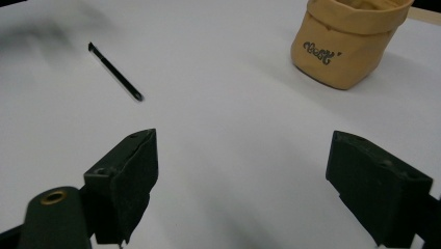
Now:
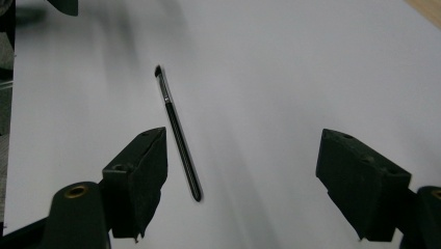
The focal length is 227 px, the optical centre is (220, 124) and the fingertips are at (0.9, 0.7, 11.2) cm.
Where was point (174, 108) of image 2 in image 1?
[111, 63]
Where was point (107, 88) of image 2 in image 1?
[48, 68]
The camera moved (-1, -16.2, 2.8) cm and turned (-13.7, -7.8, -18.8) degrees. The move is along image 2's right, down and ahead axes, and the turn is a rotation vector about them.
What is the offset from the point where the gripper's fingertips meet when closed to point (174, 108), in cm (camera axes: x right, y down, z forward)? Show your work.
Same point in image 1: (111, 63)
Lens distortion: small
Without the rotation = (111, 63) rotated by (13.7, 7.8, 18.8) degrees = (172, -25)
Disparity in y = -25 - 108 = -133 px
Pixels from centre = -25 - 124 = -149 px
Depth = (focal length · move down - pixels from centre · move ahead) / disparity = (227 · (-16.2) - (-149) · 2.8) / (-133) = (-3677.4 - (-417.2)) / (-133) = -3260.2 / (-133) = 24.5 cm
Right of the camera = (x - centre x) · depth / focal length = (174 - 220) · 24.5 / 227 = -5.0 cm
Down from the camera = (y - centre y) · depth / focal length = (108 - 124) · 24.5 / 227 = -1.7 cm
From the fingertips = (right, down, depth) - fingertips = (-5.0, -1.7, 24.5) - (0.9, 0.7, 11.2) = (-5.9, -2.4, 13.3) cm
If I closed now, would that point be between the fingertips? no
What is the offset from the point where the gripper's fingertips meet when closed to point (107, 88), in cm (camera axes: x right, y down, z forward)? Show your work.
Same point in image 1: (48, 68)
Lens distortion: small
Without the rotation = (48, 68) rotated by (13.7, 7.8, 18.8) degrees = (111, -37)
Disparity in y = -37 - 88 = -125 px
Pixels from centre = -37 - 124 = -161 px
Depth = (focal length · move down - pixels from centre · move ahead) / disparity = (227 · (-16.2) - (-161) · 2.8) / (-125) = (-3677.4 - (-450.8)) / (-125) = -3226.6 / (-125) = 25.8 cm
Right of the camera = (x - centre x) · depth / focal length = (107 - 220) · 25.8 / 227 = -12.8 cm
Down from the camera = (y - centre y) · depth / focal length = (88 - 124) · 25.8 / 227 = -4.1 cm
From the fingertips = (right, down, depth) - fingertips = (-12.8, -4.1, 25.8) - (0.9, 0.7, 11.2) = (-13.7, -4.8, 14.6) cm
If I closed now, would that point be between the fingertips? no
